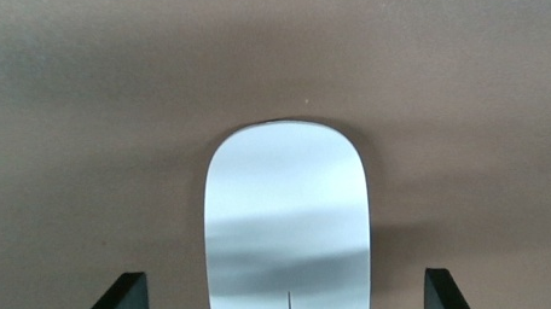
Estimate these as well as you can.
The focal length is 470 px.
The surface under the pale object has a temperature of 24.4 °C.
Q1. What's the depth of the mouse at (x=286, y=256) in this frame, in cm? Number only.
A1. 17.0

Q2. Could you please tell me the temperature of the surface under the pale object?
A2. 24.4 °C

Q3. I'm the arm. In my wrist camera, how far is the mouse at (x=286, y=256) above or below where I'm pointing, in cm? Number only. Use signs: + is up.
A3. +0.6

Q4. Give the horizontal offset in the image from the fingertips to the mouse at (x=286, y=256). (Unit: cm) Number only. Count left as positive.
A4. +0.1

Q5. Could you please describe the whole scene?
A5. A smooth, pale object with a rounded end, which looks like a computer mouse, rests on a plain brownish surface. Soft shadows fall across it and the surface around it. Two dark gripper tips show at the bottom edge of the photo.

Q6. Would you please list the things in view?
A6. A pale computer mouse, a brownish surface and two dark gripper tips.

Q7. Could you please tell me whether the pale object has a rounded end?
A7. Yes, its upper end is rounded.

